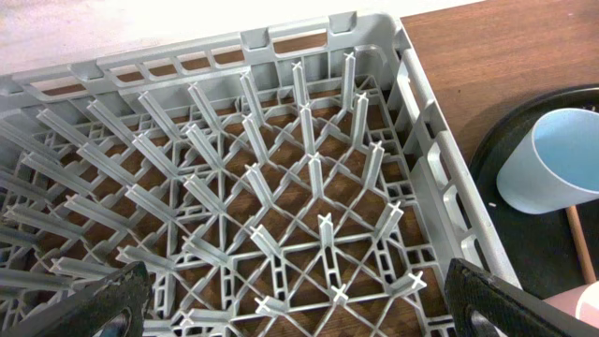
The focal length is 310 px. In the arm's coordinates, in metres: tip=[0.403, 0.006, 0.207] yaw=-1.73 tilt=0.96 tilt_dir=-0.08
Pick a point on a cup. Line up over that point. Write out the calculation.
Cup: pixel (547, 177)
Spot straight below the gripper: (325, 314)
Gap right in the picture ~ 0.182 m
Gap up in the picture ~ 0.094 m
Picture right, in the arm's axes = (cos(yaw), sin(yaw)) = (cos(-1.73), sin(-1.73)) = (-0.159, -0.987)
Picture up, in the arm's axes = (-sin(yaw), cos(yaw)) = (0.987, -0.159)
Move = gap right * picture right + gap up * picture up = 0.182 * (-0.159, -0.987) + 0.094 * (0.987, -0.159) = (0.064, -0.195) m
Target = tip + move = (0.403, 0.006) + (0.064, -0.195) = (0.467, -0.189) m
Distance to move = sqrt(0.064**2 + (-0.195)**2) = 0.205 m
Already lined up (within 0.02 m)? 0.205 >= 0.02, so no
